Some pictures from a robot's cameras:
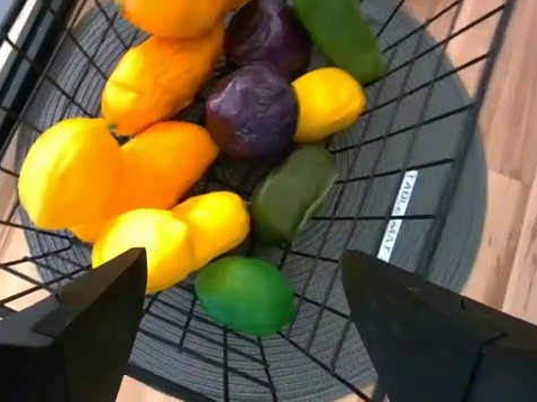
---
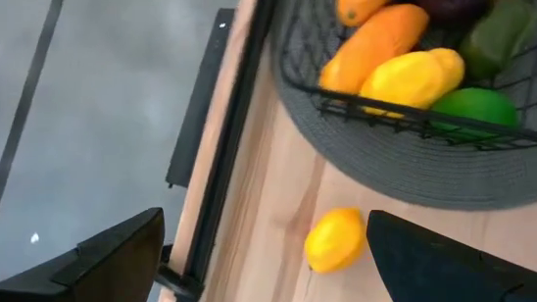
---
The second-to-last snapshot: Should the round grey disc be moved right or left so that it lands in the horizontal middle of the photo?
Right.

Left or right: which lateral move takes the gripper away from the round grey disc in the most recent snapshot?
Left.

